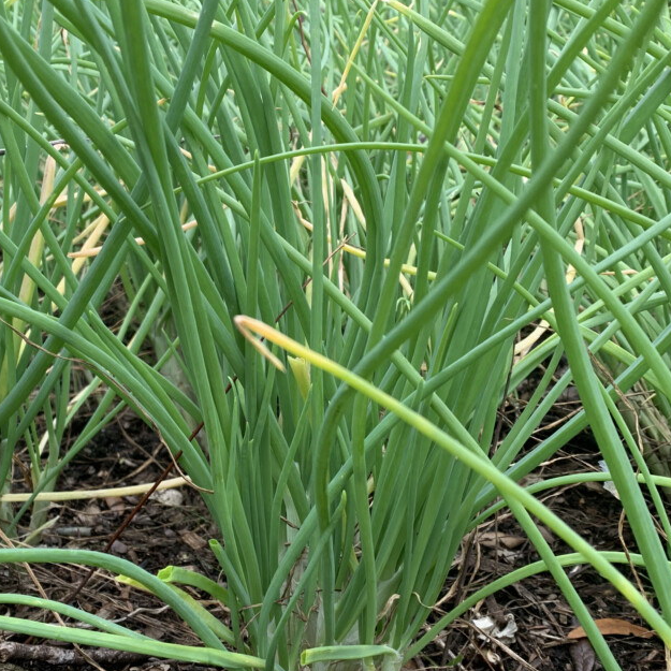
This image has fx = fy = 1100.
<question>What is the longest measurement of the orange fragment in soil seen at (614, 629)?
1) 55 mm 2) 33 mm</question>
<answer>2)</answer>
